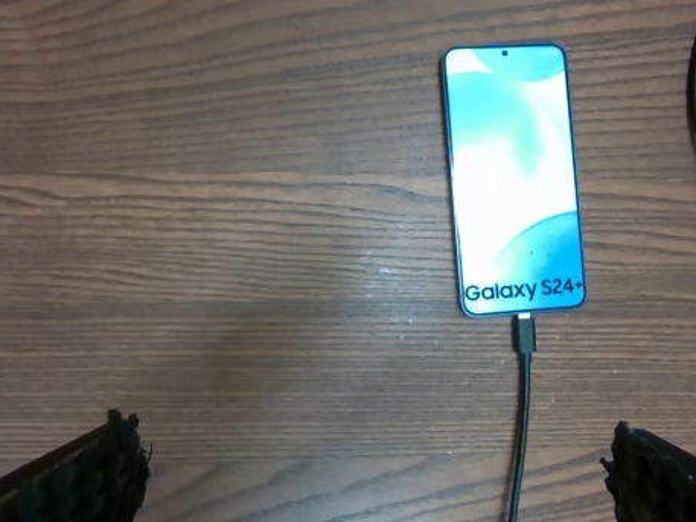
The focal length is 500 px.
in-plane offset from the gripper axis to the phone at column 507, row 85 = 7 cm right, 4 cm up
the phone offset from the gripper tips along pointing direction = 24 cm
